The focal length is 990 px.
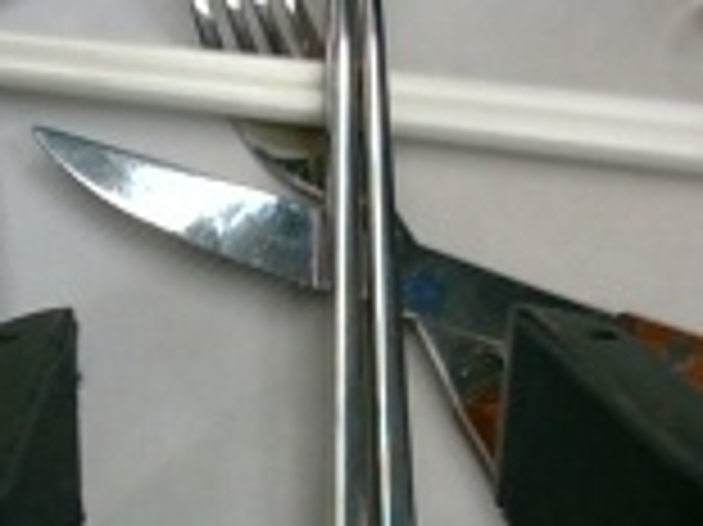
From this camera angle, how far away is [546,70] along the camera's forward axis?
0.21 m

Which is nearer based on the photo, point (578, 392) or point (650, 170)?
point (578, 392)

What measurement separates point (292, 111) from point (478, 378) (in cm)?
5.9

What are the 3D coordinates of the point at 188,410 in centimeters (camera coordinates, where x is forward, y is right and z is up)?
(15.9, -2.7, -2.4)

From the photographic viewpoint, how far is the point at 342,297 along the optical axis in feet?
0.56

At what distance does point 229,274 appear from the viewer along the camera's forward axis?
0.17m

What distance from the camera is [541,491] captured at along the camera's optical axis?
0.316ft

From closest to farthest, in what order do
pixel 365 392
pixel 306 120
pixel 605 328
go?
1. pixel 605 328
2. pixel 365 392
3. pixel 306 120

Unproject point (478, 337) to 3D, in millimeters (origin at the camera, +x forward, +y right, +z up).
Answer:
(174, 21, -13)

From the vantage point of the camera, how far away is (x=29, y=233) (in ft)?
0.53

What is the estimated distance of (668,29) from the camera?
0.750ft

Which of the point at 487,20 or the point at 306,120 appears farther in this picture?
the point at 487,20

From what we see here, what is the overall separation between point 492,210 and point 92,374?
0.08m

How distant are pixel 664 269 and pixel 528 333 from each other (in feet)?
0.37

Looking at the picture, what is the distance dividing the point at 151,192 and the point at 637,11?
0.12 m

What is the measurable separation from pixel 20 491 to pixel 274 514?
9.1cm

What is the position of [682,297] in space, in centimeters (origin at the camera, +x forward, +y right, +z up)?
(20.1, 6.3, -0.7)

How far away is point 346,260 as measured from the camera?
171 millimetres

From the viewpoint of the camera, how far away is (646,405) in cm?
8.5

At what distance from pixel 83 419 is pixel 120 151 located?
46mm

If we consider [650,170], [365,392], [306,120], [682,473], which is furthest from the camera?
[650,170]

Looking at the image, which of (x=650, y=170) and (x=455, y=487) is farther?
(x=650, y=170)

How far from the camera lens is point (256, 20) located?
0.19 m
